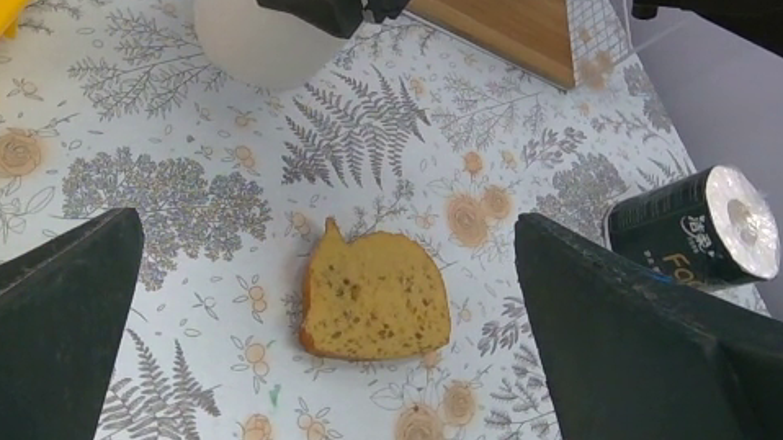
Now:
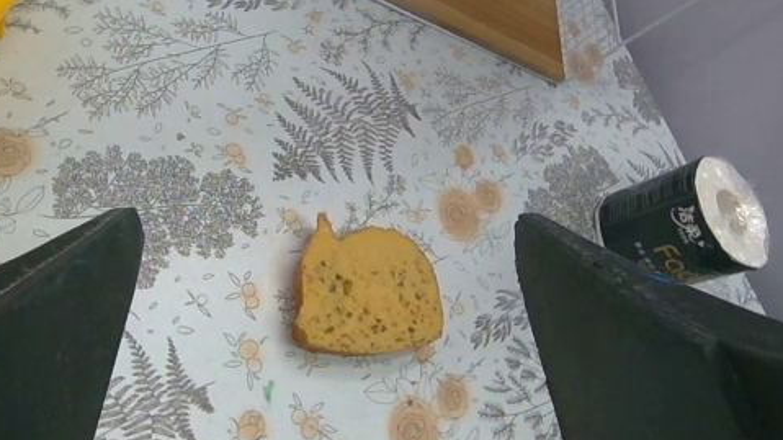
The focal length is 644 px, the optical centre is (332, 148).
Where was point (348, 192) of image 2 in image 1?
[357, 196]
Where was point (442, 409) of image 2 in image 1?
[448, 416]
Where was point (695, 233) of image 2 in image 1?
[705, 242]
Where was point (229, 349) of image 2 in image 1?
[236, 352]
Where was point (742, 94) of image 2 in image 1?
[754, 103]
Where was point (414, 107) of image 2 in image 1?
[423, 112]
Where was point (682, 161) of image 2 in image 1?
[692, 169]
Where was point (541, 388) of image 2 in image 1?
[547, 395]
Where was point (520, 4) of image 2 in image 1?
[531, 10]
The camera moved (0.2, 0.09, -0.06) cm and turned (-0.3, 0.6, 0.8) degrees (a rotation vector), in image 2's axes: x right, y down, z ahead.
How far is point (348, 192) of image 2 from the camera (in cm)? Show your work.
Match in image 1: (357, 196)
Lens distortion: small
Without the rotation = (357, 196) rotated by (0.3, -0.6, -0.8) degrees = (351, 192)
Parallax in x = 351 - 348 = 3 px, too small to triangulate
Estimated depth ≈ 47.3 cm
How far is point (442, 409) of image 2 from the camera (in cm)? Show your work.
Match in image 1: (448, 416)
Lens distortion: small
Without the rotation = (448, 416) rotated by (0.3, -0.6, -0.8) degrees = (444, 410)
Parallax in x = 444 - 442 = 2 px, too small to triangulate
Estimated depth ≈ 44.0 cm
